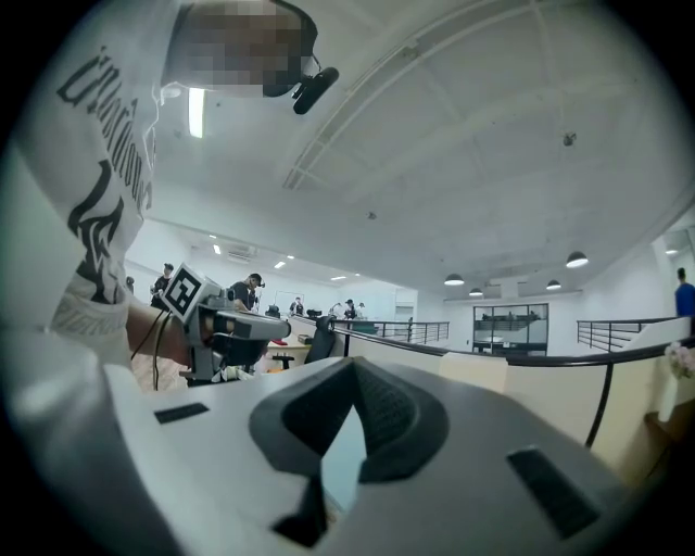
**Question:** Can you tell how far the surface at <255, 209> is from the camera? Use a full sentence.
**Answer:** Seen from the camera, the surface at <255, 209> lies at a depth of 2.46 m.

**Question:** Camera-to-surface at <430, 163> range? Use a full sentence.
**Answer:** From where the picture was taken, the surface at <430, 163> is about 2.27 m away.

**Question:** For this image, is the surface at <281, 227> less than 6.5 m away from the camera?
**Answer:** yes

